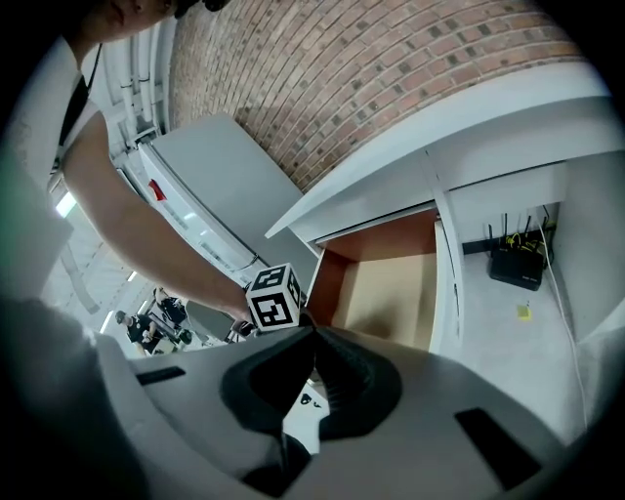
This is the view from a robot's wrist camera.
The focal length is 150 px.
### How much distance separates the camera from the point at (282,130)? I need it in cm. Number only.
67.5

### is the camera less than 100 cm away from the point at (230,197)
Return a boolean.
true

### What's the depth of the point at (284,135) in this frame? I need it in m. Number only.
0.695

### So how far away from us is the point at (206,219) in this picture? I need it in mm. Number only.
546

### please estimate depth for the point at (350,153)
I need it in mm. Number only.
628

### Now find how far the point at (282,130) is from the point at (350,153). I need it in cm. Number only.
40.4

